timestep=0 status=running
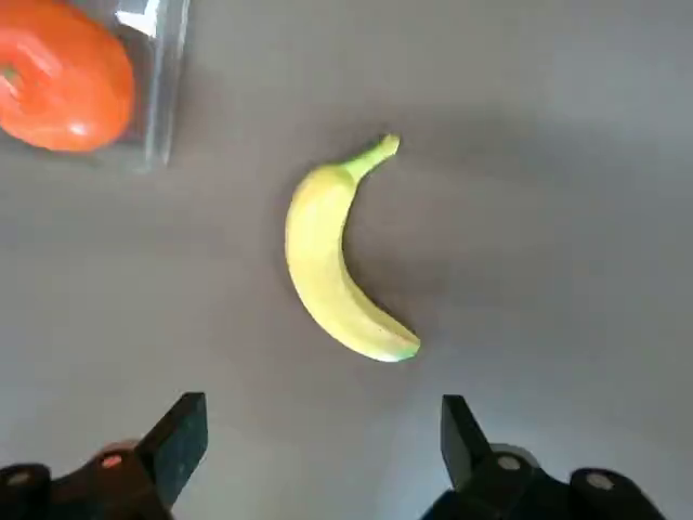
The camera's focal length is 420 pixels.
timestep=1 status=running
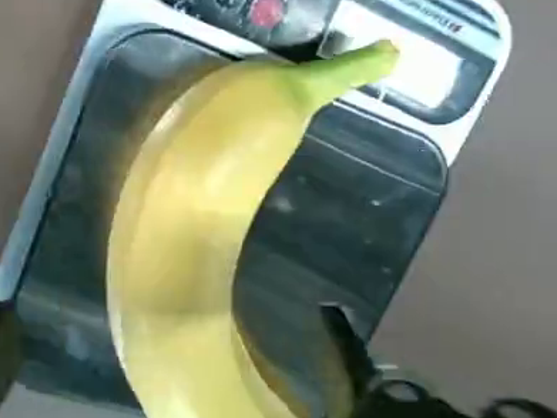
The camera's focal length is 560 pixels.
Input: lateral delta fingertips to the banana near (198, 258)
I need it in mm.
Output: 8 mm right
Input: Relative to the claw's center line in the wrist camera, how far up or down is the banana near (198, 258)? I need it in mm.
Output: 12 mm up
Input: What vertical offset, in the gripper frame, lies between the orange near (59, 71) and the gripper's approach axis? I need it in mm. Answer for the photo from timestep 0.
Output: 139 mm up
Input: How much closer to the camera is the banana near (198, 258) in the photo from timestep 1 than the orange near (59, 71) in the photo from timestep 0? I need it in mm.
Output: 35 mm
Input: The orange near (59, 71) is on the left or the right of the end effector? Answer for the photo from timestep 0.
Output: left
